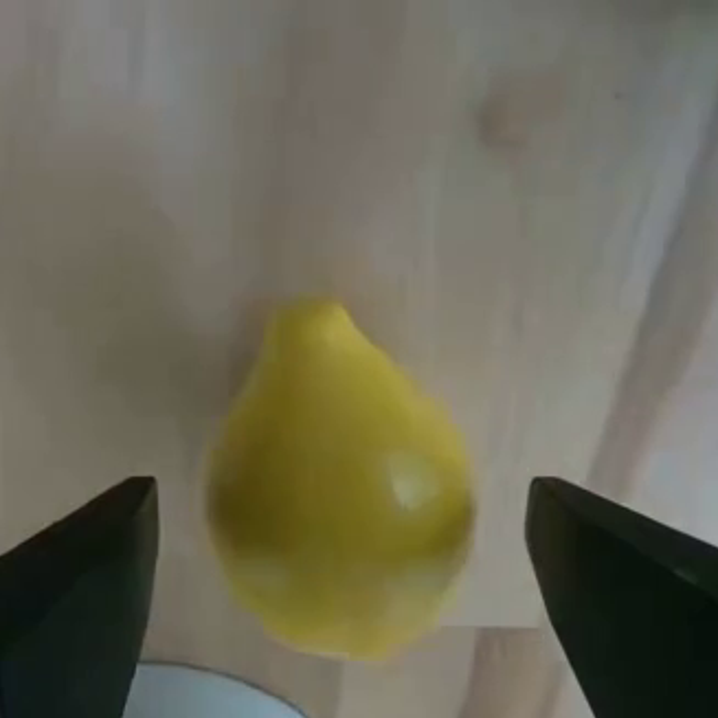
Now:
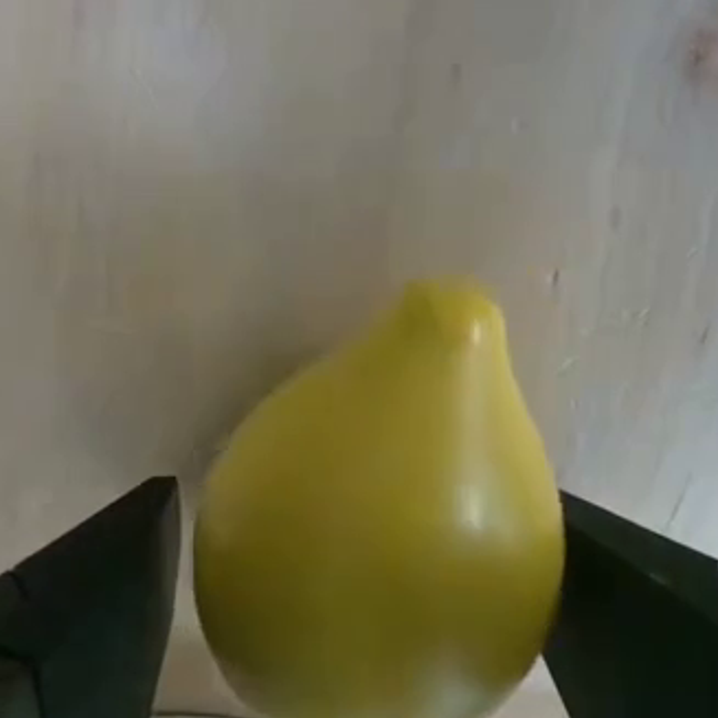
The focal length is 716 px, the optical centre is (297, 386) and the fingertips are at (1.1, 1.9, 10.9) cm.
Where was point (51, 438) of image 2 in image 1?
[20, 425]
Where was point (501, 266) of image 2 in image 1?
[360, 271]
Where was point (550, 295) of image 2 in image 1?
[399, 291]
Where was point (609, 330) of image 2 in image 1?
[446, 317]
